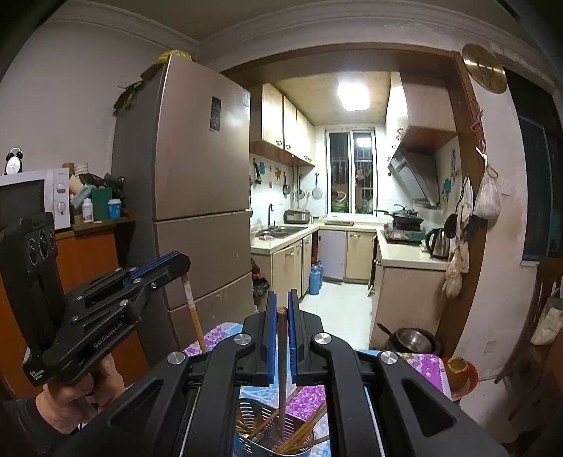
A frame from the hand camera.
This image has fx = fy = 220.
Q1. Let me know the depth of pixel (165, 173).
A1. 0.679 m

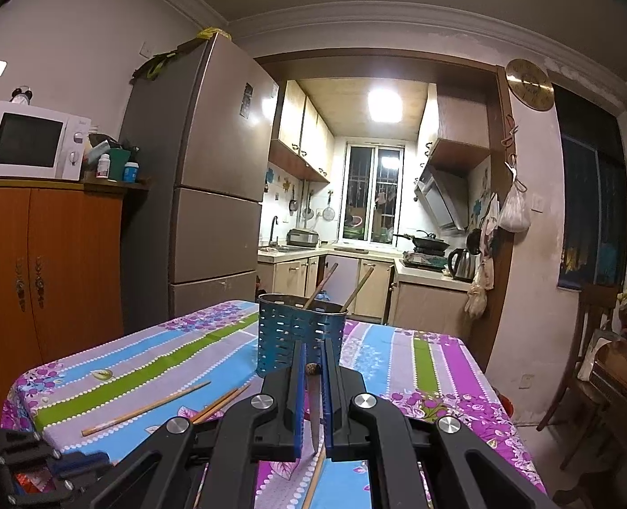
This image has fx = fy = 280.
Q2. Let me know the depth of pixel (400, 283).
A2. 1.596 m

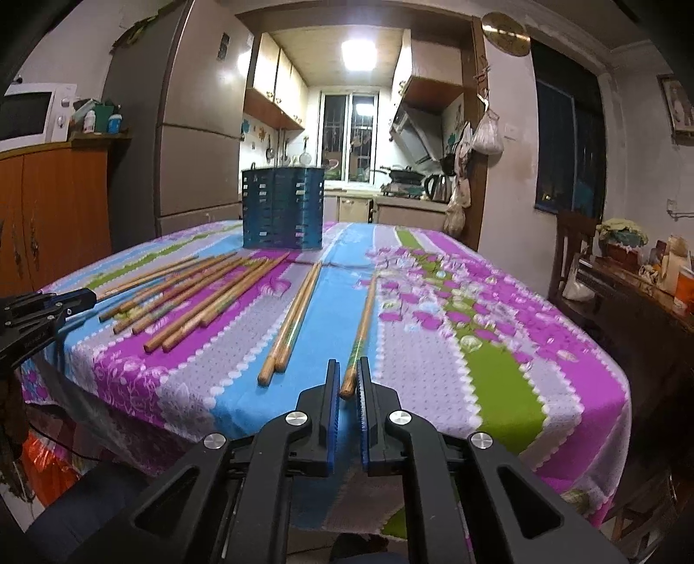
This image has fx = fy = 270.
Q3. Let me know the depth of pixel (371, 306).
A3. 0.238 m

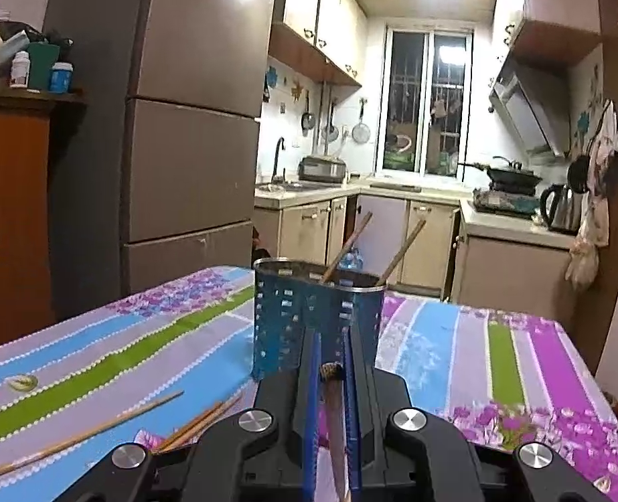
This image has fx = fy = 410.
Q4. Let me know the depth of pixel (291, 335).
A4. 0.445 m

